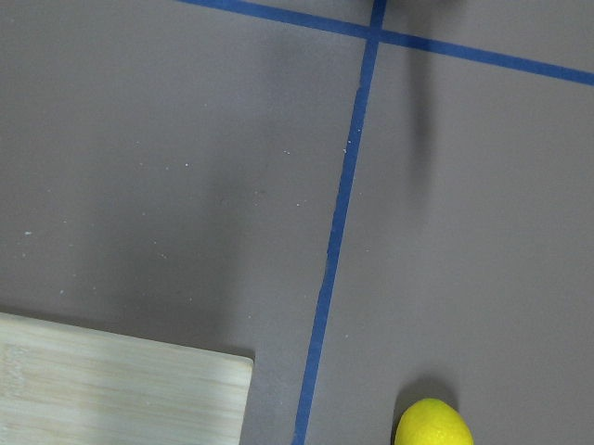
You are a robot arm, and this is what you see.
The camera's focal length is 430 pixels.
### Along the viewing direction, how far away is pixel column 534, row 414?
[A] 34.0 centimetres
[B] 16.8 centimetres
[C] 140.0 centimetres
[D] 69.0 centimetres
[A]

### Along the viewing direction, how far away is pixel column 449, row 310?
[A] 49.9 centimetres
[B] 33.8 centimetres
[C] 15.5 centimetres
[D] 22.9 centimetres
[B]

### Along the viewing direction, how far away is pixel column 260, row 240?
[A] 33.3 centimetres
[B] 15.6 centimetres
[A]

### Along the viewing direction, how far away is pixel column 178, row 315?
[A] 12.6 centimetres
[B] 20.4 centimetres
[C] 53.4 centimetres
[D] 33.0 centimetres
[D]

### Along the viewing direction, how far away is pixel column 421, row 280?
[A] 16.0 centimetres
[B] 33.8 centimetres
[B]

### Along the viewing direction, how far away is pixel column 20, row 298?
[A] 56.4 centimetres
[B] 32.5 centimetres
[B]

